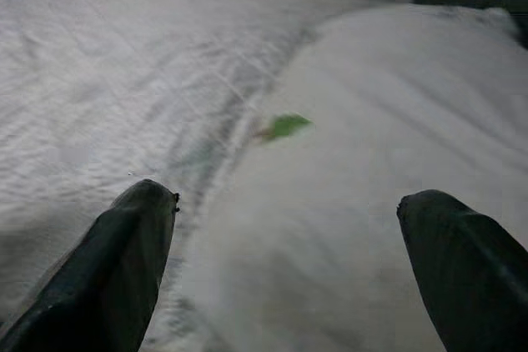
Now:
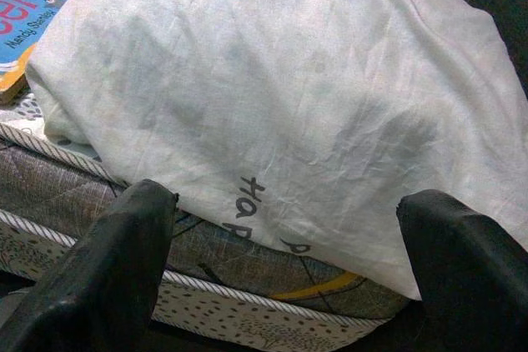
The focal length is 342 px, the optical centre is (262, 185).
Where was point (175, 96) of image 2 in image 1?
[327, 317]
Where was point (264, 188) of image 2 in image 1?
out of view
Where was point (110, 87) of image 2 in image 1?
[263, 313]
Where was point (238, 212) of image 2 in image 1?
out of view
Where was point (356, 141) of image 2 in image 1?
out of view
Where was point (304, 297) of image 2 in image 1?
out of view
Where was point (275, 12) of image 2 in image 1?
hidden
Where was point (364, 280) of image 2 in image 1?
out of view
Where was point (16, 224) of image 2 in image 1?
out of view
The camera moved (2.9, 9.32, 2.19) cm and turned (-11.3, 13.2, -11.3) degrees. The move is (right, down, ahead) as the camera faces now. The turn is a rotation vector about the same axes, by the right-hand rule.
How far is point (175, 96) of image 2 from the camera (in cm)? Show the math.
Match in image 1: (327, 317)
Lens distortion: small
Corrected for the turn = (327, 317) rotated by (11.3, -13.2, 11.3) degrees = (227, 245)
Shift in y = 245 - 96 = 149 px
Pixels from centre = 245 - 185 = 60 px
Depth = (focal length * move down - pixels from centre * move ahead) / shift = (342 * 9.32 - 60 * 2.19) / 149 = (3187.44 - 131.4) / 149 = 3056.04 / 149 = 20.5 cm
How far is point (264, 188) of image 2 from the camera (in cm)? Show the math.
Match in image 1: out of view, so can't triangulate
Estimated depth: about 21.2 cm
